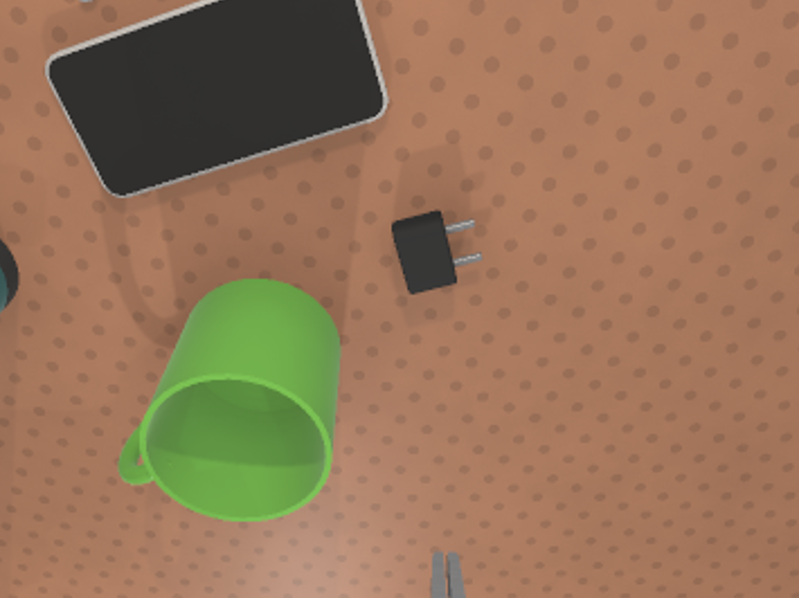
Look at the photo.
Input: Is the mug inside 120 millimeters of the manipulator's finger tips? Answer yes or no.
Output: no
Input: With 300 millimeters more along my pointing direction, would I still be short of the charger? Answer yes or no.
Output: no
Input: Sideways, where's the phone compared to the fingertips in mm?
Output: Should be 91 millimeters to the left.
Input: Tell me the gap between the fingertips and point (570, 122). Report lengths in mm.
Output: It's 257 millimeters.
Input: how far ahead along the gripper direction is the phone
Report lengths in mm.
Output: Around 233 millimeters forward.
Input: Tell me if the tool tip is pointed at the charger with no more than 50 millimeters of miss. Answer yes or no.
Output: yes
